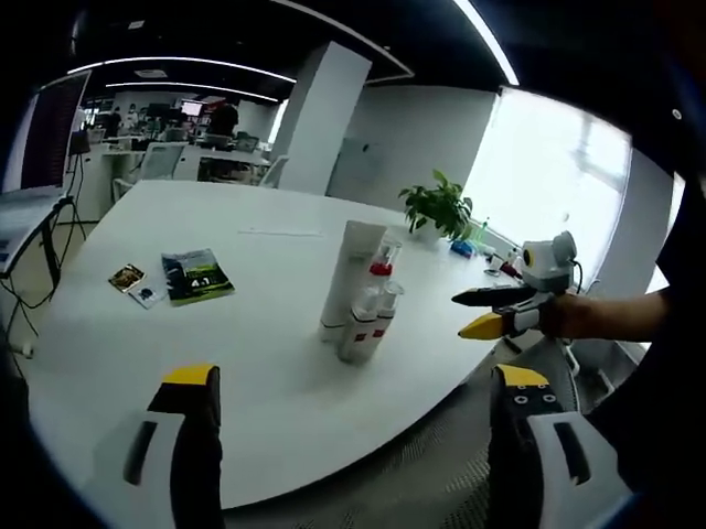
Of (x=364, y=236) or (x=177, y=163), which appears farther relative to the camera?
(x=177, y=163)

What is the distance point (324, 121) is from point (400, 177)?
128.7cm

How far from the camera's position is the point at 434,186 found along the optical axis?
105.19 inches

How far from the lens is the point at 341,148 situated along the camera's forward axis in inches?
151.44

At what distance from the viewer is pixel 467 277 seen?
2.953 feet

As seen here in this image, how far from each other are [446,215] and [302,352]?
0.95m

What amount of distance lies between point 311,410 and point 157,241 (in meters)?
0.48

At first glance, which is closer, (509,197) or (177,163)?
(177,163)

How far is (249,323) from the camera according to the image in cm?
31.6

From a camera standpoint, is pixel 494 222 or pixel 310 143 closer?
pixel 494 222

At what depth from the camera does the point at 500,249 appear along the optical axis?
2.12 meters

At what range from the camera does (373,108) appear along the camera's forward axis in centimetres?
332.6

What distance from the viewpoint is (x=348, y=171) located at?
376.6 centimetres

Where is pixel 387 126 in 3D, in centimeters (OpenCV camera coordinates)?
(46.2, -213.1, 313.0)

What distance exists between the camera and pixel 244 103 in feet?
15.24

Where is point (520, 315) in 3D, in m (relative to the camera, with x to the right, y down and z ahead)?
(0.192, 0.061, 0.224)

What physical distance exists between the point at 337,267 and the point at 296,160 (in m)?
2.88

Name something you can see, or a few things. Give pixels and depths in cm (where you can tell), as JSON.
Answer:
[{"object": "tall white tube", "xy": [353, 276], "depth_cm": 29.7}, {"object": "red collar", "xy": [381, 270], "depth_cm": 32.5}, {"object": "potted plant", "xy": [441, 209], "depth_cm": 103.3}, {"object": "white table", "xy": [164, 364]}, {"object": "green booklet", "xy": [196, 276], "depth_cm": 34.9}]
